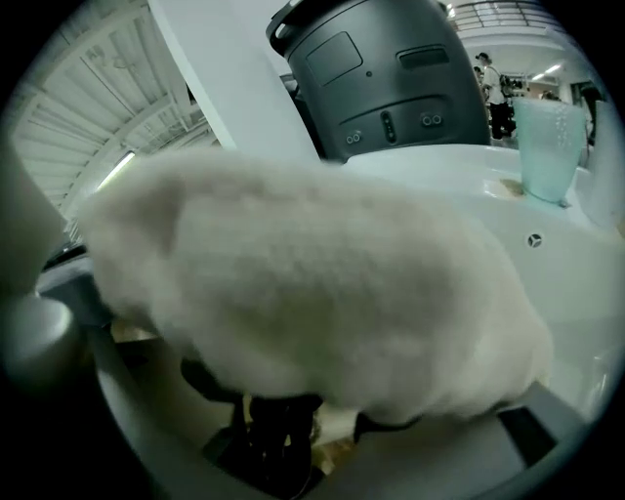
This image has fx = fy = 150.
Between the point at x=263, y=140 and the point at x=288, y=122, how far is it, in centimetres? 10.7 cm.
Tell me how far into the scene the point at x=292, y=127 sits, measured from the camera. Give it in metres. 0.393 m.
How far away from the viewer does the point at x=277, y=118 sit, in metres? 0.360 m.
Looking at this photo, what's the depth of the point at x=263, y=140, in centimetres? 36.5 cm.
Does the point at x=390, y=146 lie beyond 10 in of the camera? Yep.
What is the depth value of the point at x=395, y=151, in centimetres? 22.7 cm.
